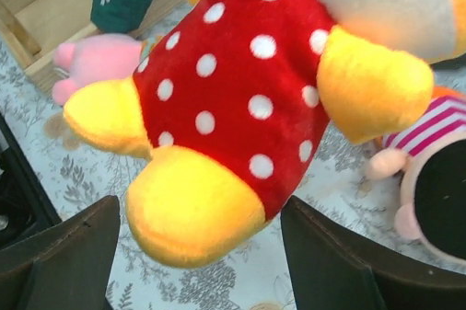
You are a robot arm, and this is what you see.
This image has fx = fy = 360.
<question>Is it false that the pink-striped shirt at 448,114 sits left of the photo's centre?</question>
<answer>Yes</answer>
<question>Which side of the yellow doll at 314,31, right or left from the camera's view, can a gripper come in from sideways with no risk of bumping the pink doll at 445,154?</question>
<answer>Left</answer>
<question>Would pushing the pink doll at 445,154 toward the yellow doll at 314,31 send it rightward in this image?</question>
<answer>No</answer>
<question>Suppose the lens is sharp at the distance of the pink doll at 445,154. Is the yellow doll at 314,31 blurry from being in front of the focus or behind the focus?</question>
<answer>In front of the focus</answer>
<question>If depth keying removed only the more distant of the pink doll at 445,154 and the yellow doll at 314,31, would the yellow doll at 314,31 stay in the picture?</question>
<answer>Yes</answer>
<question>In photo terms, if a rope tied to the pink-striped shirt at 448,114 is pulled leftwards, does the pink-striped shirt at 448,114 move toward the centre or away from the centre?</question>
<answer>Toward the centre</answer>
